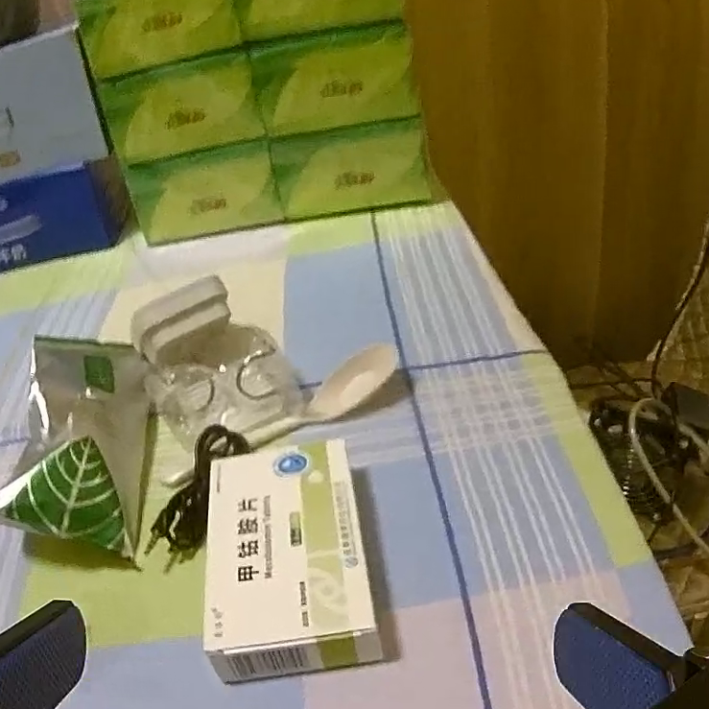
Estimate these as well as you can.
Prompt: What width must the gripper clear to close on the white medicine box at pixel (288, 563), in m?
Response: Just about 0.072 m.

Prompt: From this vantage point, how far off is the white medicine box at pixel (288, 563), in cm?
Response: I'd estimate 31.2 cm.

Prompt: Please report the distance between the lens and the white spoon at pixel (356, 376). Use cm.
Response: I'd say 42.9 cm.

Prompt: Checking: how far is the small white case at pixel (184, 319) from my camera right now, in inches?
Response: Around 17.4 in.

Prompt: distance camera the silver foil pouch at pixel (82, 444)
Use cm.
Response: The camera is 37.5 cm from the silver foil pouch at pixel (82, 444).

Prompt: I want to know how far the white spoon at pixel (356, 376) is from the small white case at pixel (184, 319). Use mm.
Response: I'd say 113 mm.

